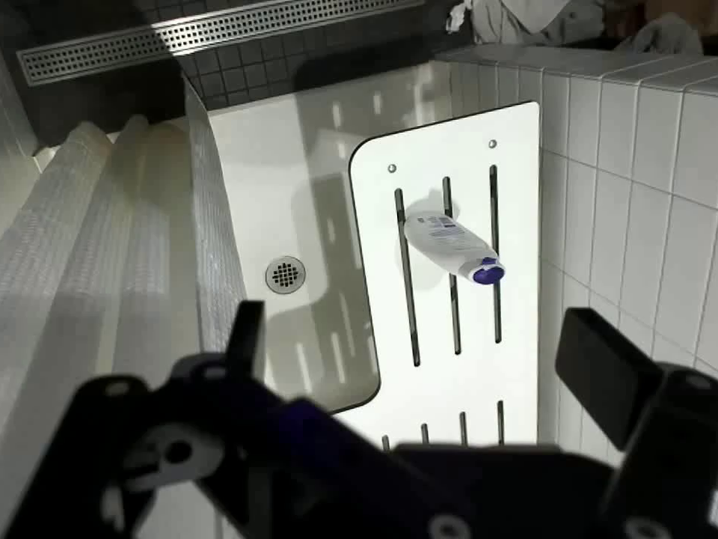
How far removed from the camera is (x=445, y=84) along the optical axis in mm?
1320

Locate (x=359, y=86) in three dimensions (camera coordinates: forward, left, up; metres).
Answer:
(1.261, 0.001, 0.420)

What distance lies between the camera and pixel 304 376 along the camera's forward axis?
4.979ft

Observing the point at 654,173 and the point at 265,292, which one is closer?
the point at 654,173

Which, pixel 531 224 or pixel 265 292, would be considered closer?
pixel 531 224

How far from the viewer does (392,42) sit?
50.14 inches

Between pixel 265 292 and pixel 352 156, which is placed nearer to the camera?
pixel 352 156

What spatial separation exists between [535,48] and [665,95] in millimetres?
484

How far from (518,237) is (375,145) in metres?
0.342

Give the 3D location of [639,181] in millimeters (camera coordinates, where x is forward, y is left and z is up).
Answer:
(842, -409, 129)

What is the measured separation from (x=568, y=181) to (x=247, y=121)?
0.674 meters

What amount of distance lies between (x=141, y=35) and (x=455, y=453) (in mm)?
1224

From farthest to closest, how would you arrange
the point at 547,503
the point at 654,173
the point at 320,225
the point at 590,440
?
the point at 320,225 > the point at 590,440 > the point at 654,173 > the point at 547,503

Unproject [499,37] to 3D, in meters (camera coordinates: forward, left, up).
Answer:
(1.306, -0.325, 0.541)

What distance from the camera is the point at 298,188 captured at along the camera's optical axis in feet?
4.264

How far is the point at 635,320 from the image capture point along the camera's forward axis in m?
0.927

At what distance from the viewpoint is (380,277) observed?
3.251 ft

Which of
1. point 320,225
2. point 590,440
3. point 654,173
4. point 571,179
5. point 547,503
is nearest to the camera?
point 547,503

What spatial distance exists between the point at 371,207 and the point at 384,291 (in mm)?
167

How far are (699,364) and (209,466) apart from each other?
882 mm

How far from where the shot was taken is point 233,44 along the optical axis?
1.165 metres

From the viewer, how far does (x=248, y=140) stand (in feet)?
4.015

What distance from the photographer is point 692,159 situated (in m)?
0.746
